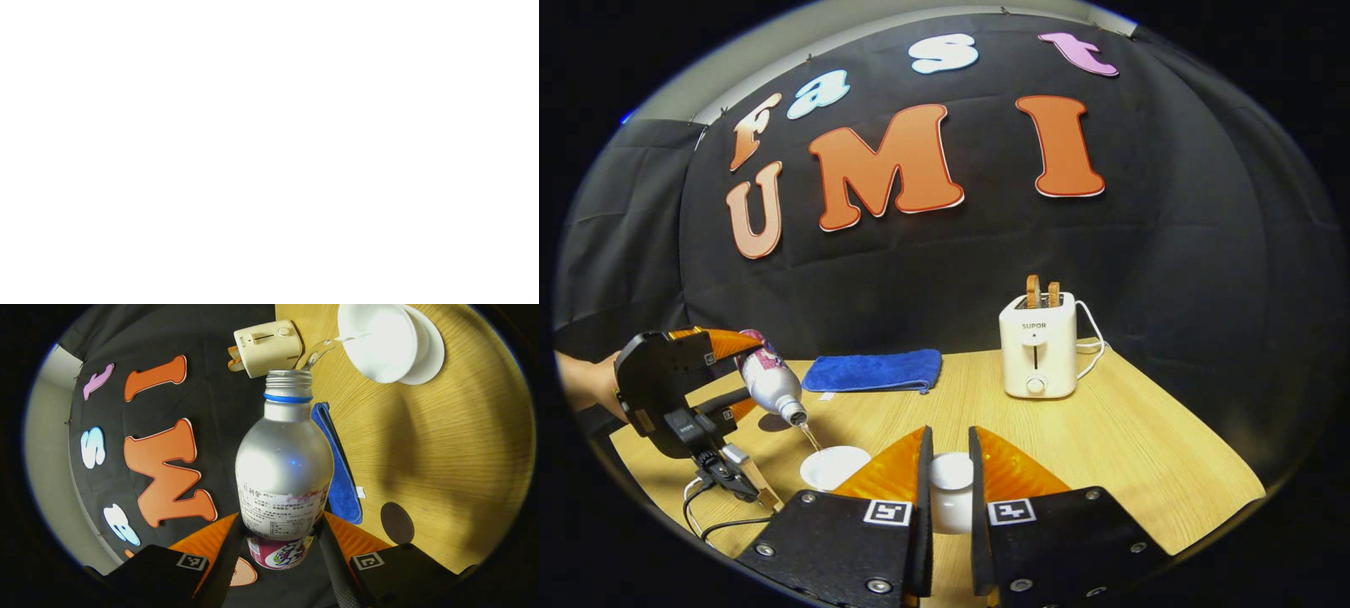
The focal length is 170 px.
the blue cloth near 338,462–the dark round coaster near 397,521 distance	18.4cm.
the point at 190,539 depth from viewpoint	9.4cm.
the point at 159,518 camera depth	46.4cm.
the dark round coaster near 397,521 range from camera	19.1cm.
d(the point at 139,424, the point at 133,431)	4.0cm.
